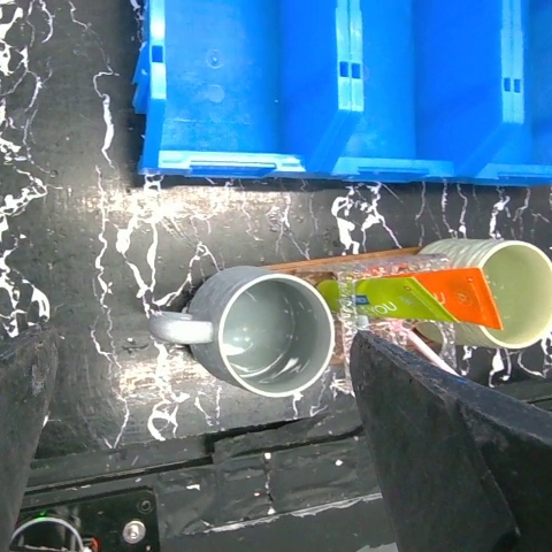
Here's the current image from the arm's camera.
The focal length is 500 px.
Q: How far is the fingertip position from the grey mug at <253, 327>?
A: 0.314 m
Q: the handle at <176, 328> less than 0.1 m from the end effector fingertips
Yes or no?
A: No
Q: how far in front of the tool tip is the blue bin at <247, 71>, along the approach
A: 0.370 m
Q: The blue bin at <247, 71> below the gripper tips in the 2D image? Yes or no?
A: No
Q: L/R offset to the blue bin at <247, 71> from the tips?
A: Right: 0.038 m
